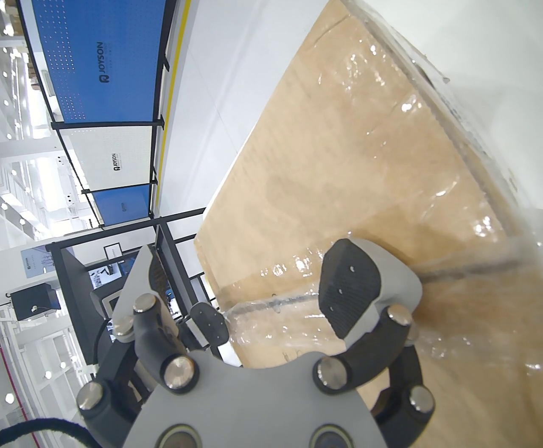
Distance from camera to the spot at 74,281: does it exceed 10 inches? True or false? True
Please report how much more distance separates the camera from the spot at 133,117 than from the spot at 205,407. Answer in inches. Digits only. 81.4
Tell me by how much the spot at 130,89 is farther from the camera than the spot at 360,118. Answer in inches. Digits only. 69.8
